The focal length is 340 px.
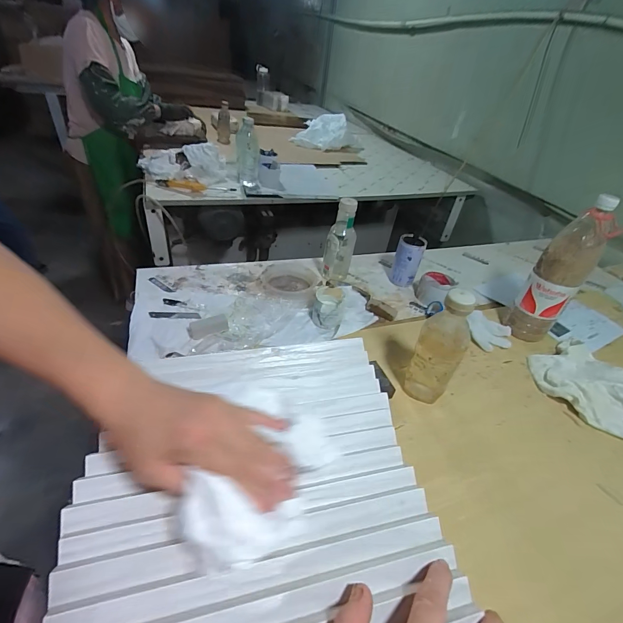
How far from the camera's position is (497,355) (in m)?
0.706

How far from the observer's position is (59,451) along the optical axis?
4.239ft

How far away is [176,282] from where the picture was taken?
0.783 metres

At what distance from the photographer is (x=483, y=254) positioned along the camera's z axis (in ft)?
3.603

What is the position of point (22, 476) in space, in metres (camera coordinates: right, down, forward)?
(-1.027, 0.584, 1.218)

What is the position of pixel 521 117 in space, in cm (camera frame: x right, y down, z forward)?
(85.0, -78.4, 138.9)

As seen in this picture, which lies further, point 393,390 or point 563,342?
point 563,342

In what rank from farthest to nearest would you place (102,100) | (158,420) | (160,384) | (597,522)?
(102,100) → (597,522) → (160,384) → (158,420)

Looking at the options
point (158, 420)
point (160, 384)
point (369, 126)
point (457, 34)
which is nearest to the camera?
point (158, 420)

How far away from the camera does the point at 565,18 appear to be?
3.587 feet

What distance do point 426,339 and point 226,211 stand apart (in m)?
0.901

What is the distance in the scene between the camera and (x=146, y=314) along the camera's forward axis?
2.256 feet

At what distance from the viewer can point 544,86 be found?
124.8 cm

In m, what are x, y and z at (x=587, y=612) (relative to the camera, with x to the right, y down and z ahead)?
(0.313, 0.341, 0.389)

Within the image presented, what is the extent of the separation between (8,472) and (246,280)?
120.2cm

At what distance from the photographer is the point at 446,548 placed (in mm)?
273

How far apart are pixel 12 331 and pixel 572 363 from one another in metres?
0.830

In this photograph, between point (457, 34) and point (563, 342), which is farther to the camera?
point (457, 34)

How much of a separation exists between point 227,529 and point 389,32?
7.947ft

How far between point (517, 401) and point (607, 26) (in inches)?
46.99

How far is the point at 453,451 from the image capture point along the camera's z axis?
52.9 centimetres

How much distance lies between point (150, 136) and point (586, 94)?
164.6cm
